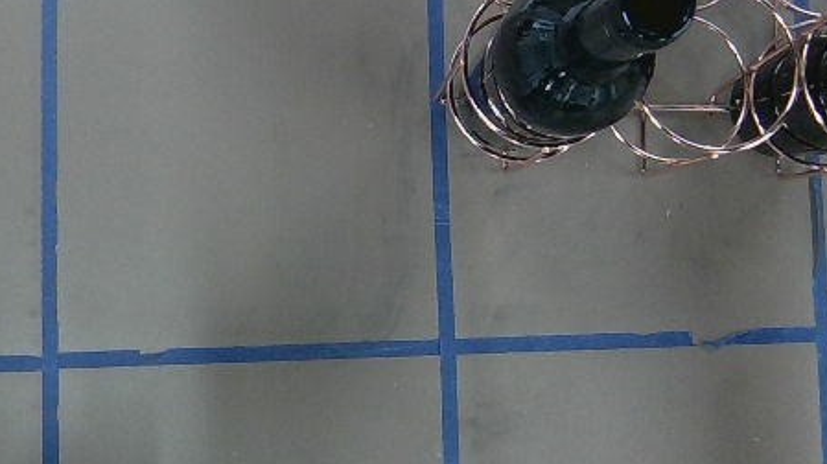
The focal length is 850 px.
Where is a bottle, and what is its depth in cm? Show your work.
Pixel: (571, 54)
Opposite edges: (517, 3), (645, 86)
Size in pixels = √((645 - 517)² + (86 - 3)²) = 153 px
Real size ≈ 6.6 cm
Distance from the camera = focal length · real size / size in pixels = 850 · 6.6 / 153 = 36.7 cm
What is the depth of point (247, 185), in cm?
53.2
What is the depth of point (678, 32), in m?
0.28
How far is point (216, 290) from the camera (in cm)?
52.7
